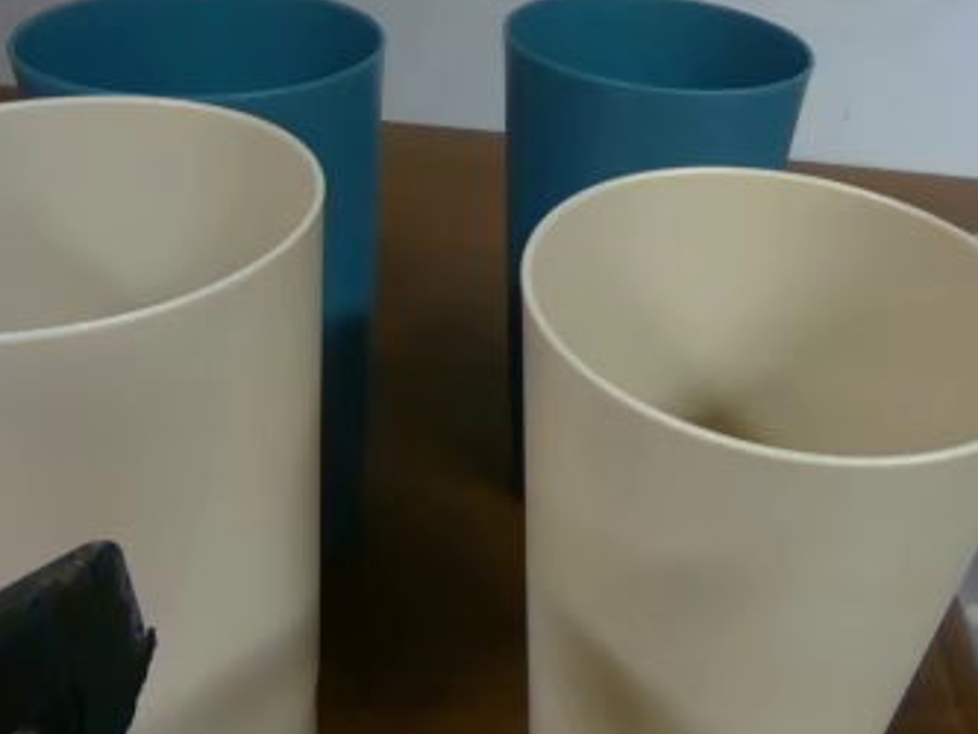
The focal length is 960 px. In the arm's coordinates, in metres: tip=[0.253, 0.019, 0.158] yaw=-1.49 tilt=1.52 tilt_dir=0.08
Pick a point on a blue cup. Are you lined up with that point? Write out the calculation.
Blue cup: at (268, 54)
Where the gripper would land, going straight down: below the picture
Error right in the picture ≈ -0.099 m
Error up in the picture ≈ 0.207 m
Picture right, in the arm's axes = (cos(yaw), sin(yaw)) = (cos(-1.49), sin(-1.49)) = (0.081, -0.997)
Picture up, in the arm's axes = (-sin(yaw), cos(yaw)) = (0.997, 0.081)
Move = error right · picture right + error up · picture up = -0.099 · (0.081, -0.997) + 0.207 · (0.997, 0.081) = (0.198, 0.115) m
Goal = tip + move = (0.253, 0.019) + (0.198, 0.115) = (0.451, 0.134) m
Distance to move = √(0.198² + 0.115²) = 0.229 m
Lined up (within 0.02 m)? 0.229 ≥ 0.02, so no
